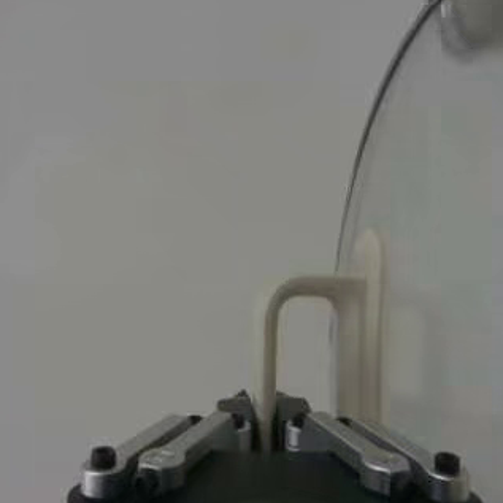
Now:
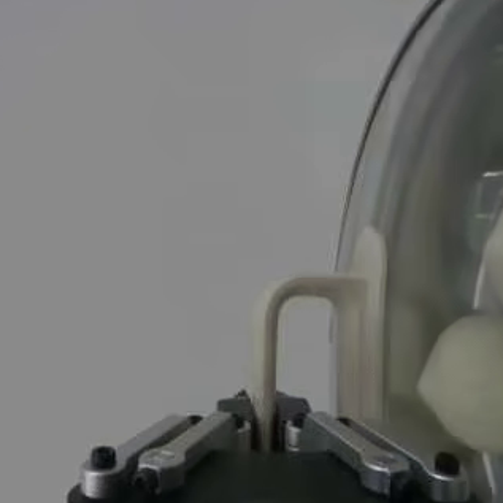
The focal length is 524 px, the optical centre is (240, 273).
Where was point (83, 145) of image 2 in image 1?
out of view
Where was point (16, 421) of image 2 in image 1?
[118, 100]
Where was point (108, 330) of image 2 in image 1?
[196, 19]
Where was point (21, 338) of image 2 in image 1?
[122, 25]
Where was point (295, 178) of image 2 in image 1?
out of view
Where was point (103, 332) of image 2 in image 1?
[192, 20]
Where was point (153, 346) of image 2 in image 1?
[235, 34]
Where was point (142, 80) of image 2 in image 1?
out of view
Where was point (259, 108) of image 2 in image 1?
out of view
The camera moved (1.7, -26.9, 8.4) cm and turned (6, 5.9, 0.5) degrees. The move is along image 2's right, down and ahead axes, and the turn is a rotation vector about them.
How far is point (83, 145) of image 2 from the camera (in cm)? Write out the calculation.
Match in image 1: out of view, so can't triangulate
Depth ≈ 47.2 cm
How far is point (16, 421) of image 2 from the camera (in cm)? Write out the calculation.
Match in image 1: (118, 100)
Lens distortion: small
Corrected for the turn = (118, 100) rotated by (-6, -5.9, -0.5) degrees = (63, 156)
Shift in y = 156 − 421 = -265 px
Pixels from centre = 156 − 273 = -117 px
Depth = (focal length × move down − pixels from centre × move ahead) ÷ shift = (524 × (-26.9) − (-117) × 8.4) ÷ (-265) = (-14095.6 − (-982.8)) ÷ (-265) = -13112.8 ÷ (-265) = 49.5 cm
